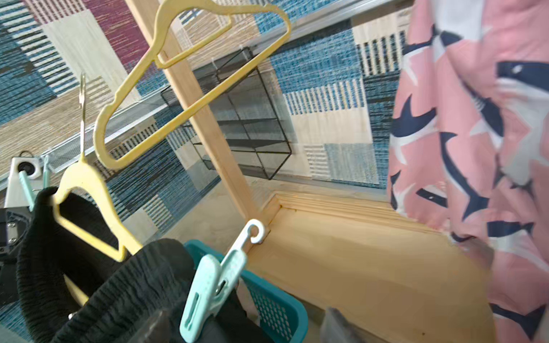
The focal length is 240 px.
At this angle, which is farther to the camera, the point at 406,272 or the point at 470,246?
the point at 406,272

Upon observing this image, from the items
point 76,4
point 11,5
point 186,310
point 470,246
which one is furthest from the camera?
point 76,4

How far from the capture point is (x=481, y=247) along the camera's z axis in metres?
0.32

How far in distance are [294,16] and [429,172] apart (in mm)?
383

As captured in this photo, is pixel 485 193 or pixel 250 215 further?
pixel 250 215

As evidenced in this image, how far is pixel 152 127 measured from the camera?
847 mm

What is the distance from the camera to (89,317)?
157 millimetres

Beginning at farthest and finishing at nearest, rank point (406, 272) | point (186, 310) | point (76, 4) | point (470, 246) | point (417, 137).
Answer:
point (76, 4)
point (406, 272)
point (417, 137)
point (470, 246)
point (186, 310)

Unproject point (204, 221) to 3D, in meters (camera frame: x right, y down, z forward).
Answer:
(-0.242, 0.159, 0.797)

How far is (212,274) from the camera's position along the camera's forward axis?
13.5 cm

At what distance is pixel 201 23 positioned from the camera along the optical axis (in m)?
0.69

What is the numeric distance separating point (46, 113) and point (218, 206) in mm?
563

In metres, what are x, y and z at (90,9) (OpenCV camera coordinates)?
(-0.552, -0.449, 0.688)

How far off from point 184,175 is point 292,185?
1.488 feet

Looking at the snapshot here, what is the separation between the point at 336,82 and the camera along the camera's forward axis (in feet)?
1.87

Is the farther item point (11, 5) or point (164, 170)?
point (164, 170)

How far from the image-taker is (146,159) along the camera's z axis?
0.84 meters

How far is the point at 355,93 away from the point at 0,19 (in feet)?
2.89

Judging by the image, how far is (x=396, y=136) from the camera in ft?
1.40

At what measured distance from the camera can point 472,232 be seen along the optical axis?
304mm

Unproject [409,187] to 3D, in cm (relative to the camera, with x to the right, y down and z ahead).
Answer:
(22.4, 2.7, 44.2)

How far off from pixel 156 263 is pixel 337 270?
39.0cm

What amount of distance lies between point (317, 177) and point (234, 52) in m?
0.41
